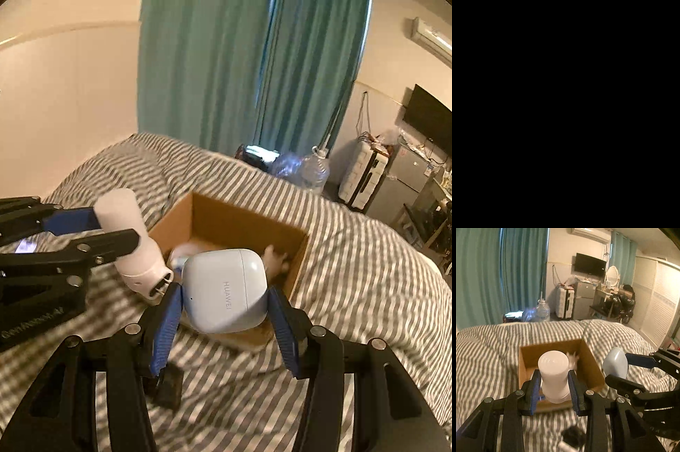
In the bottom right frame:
How far does the camera sit from the open cardboard box at pixel (591, 366)? Round it.
Answer:
13 in
Measure the straight-line distance from the spot at (484, 367) to the open cardboard box at pixel (591, 366). Round it.
Answer:
14 in
depth of the white cylindrical bottle at pixel (553, 373)
Round it.
Answer:
4 in
What is the true 3D distance from the spot at (613, 303) to the white cylindrical bottle at pixel (553, 373)? Round it.
Answer:
63 in
How far is the spot at (584, 392) from the spot at (595, 343)? Round it.
Answer:
16 in
i need the depth for the spot at (484, 367)
Round it.
Answer:
11 in
